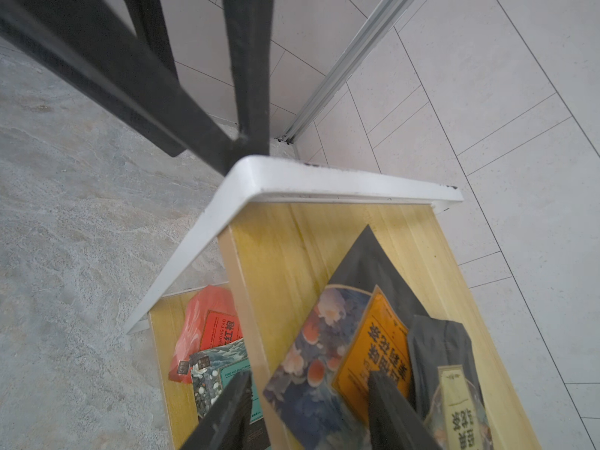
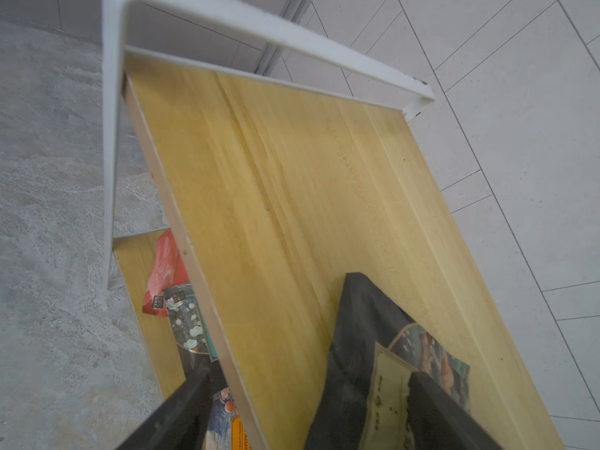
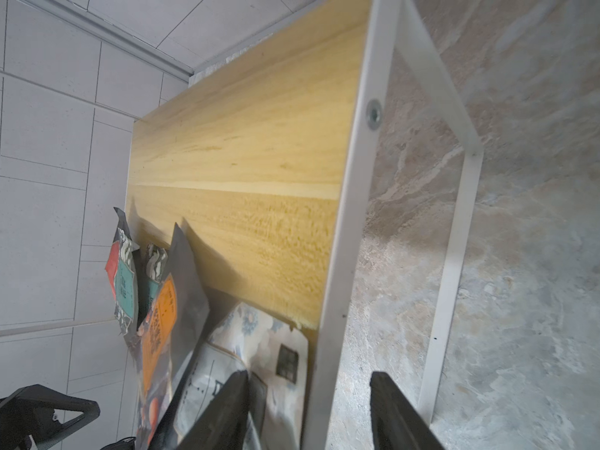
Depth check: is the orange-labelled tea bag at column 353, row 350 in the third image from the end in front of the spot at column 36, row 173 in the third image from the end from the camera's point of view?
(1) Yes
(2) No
1

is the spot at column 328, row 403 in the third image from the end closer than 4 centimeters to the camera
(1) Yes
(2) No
2

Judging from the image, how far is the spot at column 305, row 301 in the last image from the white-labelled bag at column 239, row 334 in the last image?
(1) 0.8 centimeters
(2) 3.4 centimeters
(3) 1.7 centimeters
2

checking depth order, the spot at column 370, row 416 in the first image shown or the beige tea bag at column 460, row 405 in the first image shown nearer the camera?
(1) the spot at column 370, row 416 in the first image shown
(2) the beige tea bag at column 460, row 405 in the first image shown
1

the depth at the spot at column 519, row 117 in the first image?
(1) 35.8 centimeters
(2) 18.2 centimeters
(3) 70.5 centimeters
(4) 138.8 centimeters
1

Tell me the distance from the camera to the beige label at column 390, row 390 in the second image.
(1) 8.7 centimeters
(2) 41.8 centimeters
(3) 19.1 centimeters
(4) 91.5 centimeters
1

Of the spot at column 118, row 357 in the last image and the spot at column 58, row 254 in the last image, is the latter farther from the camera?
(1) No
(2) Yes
1

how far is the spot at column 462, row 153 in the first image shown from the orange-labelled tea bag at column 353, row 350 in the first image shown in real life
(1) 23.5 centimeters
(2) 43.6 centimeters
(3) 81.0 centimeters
2

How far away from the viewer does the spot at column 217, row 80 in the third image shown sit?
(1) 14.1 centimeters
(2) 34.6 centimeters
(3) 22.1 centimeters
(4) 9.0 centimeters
1

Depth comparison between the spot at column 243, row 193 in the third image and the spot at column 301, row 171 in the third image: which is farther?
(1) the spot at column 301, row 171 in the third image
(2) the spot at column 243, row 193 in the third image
2

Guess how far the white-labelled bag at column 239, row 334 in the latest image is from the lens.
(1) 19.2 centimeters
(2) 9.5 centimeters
2

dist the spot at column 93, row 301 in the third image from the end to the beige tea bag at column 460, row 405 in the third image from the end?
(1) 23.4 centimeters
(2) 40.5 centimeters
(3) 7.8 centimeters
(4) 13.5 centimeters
2

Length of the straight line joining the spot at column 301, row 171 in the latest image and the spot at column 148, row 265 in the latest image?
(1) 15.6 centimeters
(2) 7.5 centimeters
1

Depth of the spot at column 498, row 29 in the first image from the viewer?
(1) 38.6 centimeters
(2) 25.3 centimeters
1

